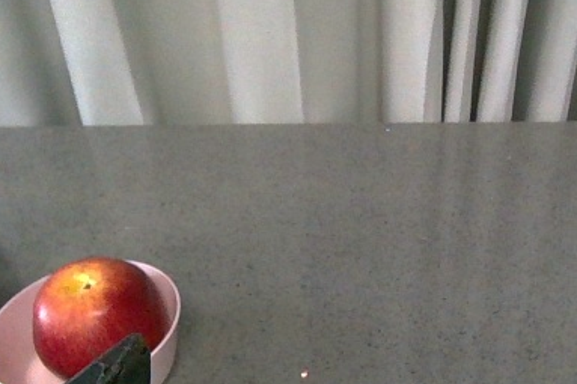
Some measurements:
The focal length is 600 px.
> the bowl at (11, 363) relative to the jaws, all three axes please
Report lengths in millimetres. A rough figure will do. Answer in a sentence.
The arm brings its fingertips to the bowl by translating the gripper 215 millimetres to the left, 191 millimetres down and 194 millimetres forward.
